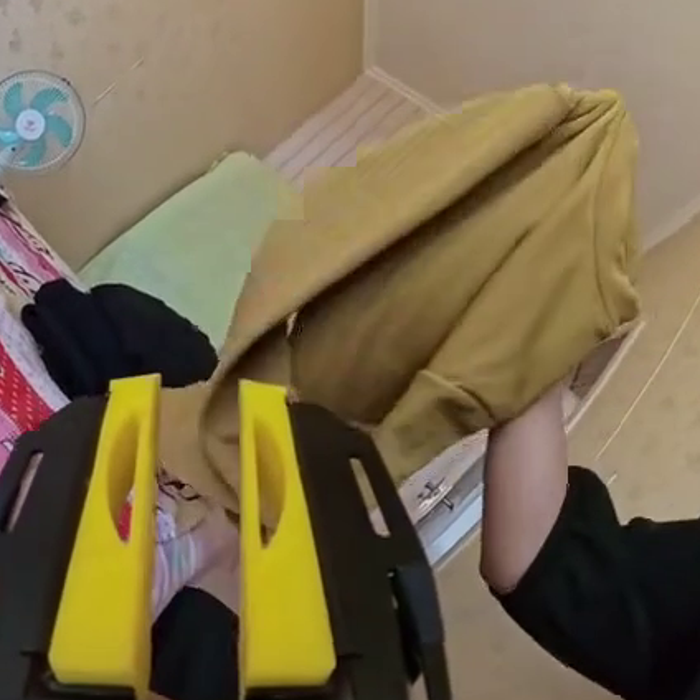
Is the spot at x=177, y=159 at less than 16 feet from the camera? True or false? true
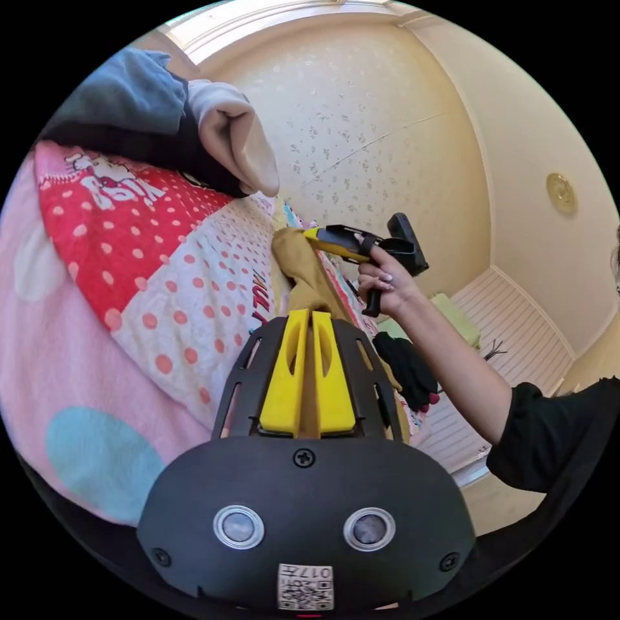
Is the spot at x=350, y=187 at less than 2 feet from the camera? True or false? false
